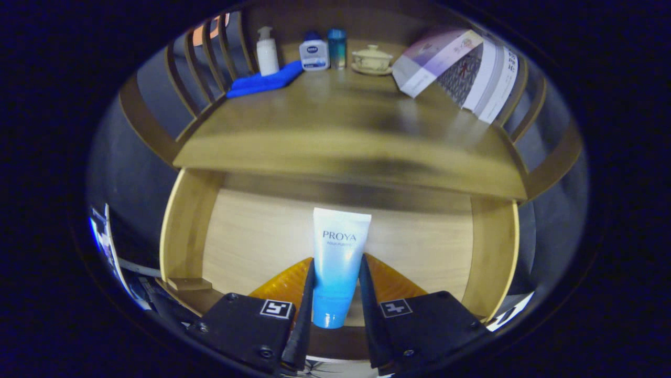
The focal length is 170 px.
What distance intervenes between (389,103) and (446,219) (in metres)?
0.236

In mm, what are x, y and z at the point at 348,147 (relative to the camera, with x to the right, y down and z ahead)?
(9, -56, 168)

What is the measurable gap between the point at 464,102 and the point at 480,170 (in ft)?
0.552

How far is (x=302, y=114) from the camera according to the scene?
0.197m

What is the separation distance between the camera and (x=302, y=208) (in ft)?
0.863

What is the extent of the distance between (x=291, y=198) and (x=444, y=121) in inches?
10.83

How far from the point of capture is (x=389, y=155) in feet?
0.533

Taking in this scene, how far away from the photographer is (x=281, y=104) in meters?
0.214

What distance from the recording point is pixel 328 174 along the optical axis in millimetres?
154

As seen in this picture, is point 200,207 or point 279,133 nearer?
point 279,133

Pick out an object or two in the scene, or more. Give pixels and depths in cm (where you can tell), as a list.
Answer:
- white pump bottle (267, 52)
- teal container (337, 48)
- countertop (336, 136): 17.6 cm
- small wooden block (190, 284)
- white-to-blue tube (336, 264)
- saucer (371, 72): 24.4 cm

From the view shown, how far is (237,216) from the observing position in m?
0.256

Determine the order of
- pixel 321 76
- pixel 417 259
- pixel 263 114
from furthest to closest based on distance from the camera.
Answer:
pixel 321 76 → pixel 417 259 → pixel 263 114

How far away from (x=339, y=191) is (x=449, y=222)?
0.668 ft

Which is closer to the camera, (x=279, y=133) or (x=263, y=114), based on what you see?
(x=279, y=133)

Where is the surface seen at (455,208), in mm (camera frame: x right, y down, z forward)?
(213, 26, 265)

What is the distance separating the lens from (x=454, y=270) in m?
0.216

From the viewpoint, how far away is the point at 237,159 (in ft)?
0.544
